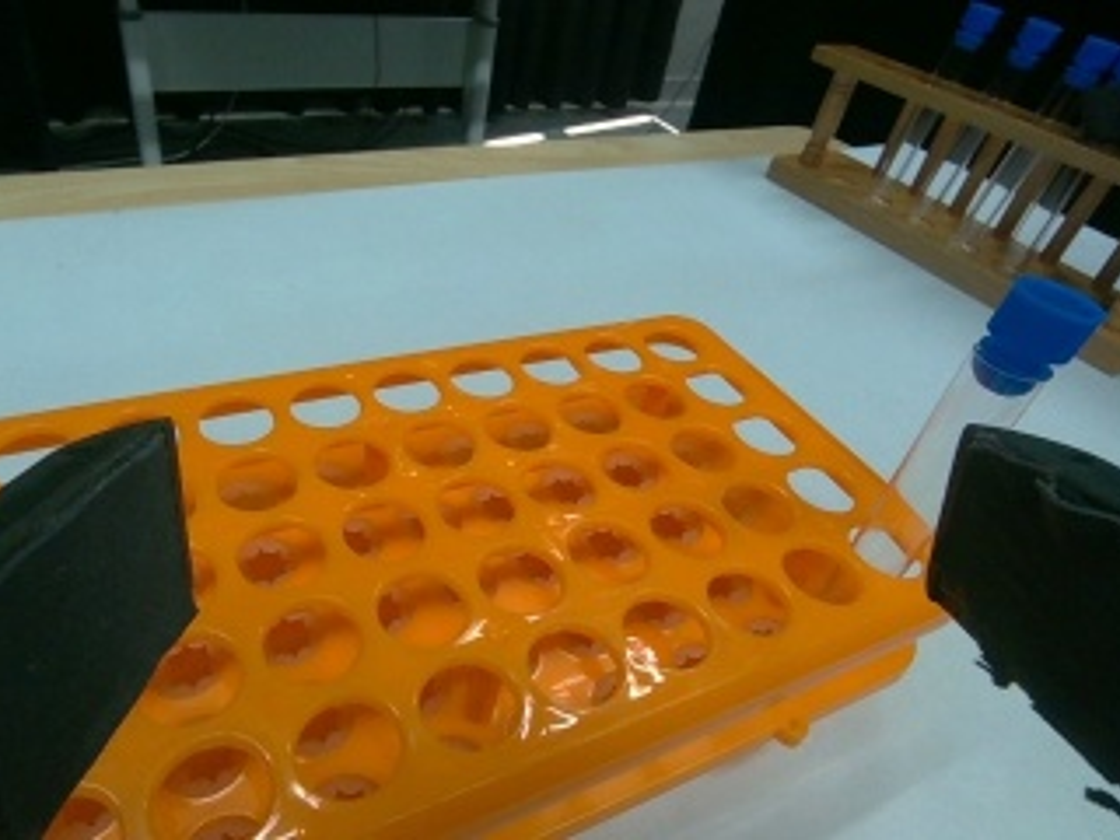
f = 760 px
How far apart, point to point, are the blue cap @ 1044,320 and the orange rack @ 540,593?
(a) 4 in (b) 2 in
(a) 4 in
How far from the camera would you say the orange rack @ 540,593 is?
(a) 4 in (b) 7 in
(b) 7 in
